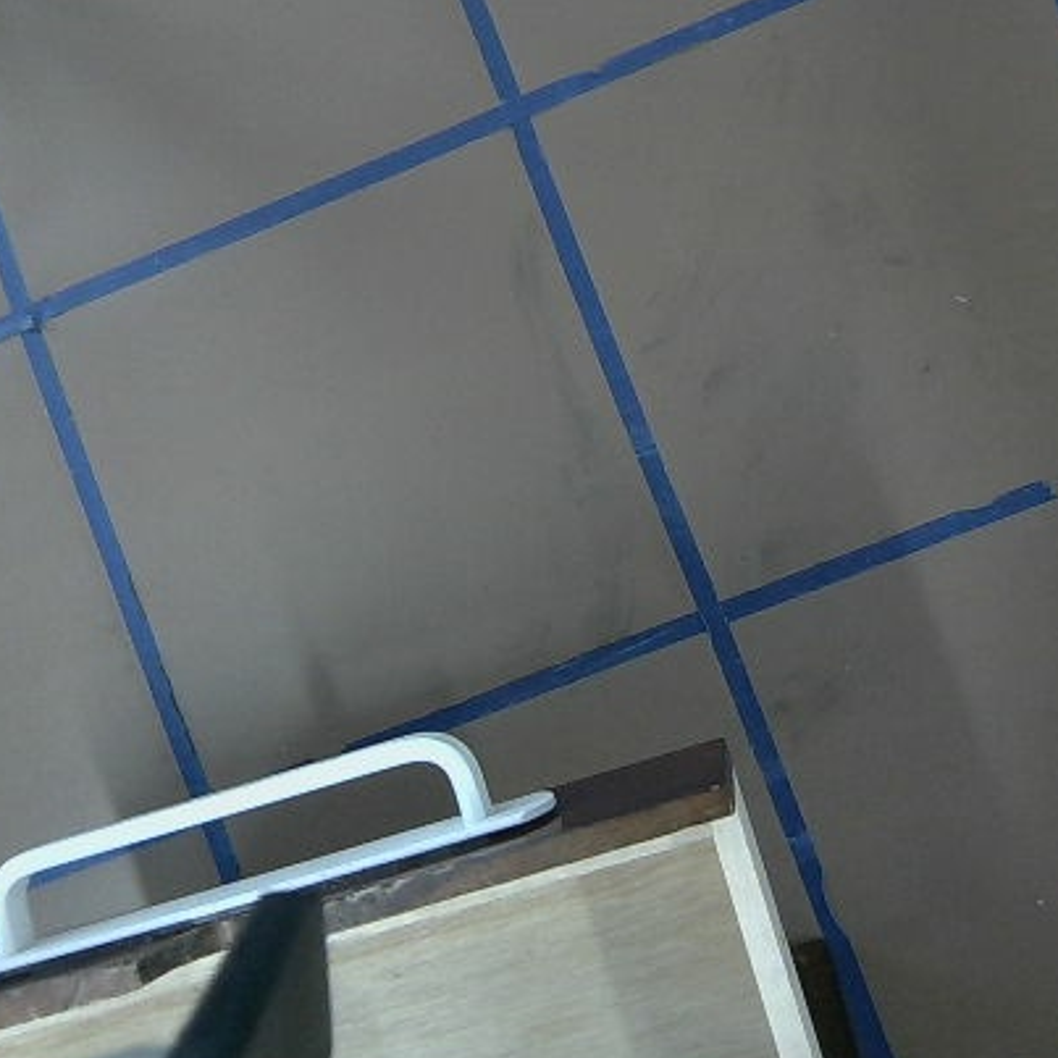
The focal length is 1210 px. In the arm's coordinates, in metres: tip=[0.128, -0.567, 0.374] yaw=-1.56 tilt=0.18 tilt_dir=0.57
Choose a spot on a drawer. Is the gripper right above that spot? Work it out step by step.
Drawer: at (539, 949)
Where the gripper would land: (711, 638)
Offset right in the image ~ -0.059 m
Offset up in the image ~ -0.093 m
Image right, in the arm's axes = (cos(yaw), sin(yaw)) = (cos(-1.56), sin(-1.56)) = (0.011, -1.000)
Image up, in the arm's axes = (-sin(yaw), cos(yaw)) = (1.000, 0.011)
Move = offset right * image right + offset up * image up = -0.059 * (0.011, -1.000) + (-0.093) * (1.000, 0.011) = (-0.094, 0.058) m
New position = tip + move = (0.128, -0.567) + (-0.094, 0.058) = (0.034, -0.509) m
Distance to move = sqrt((-0.094)**2 + 0.058**2) = 0.110 m
Lined up (within 0.02 m)? 0.110 >= 0.02, so no
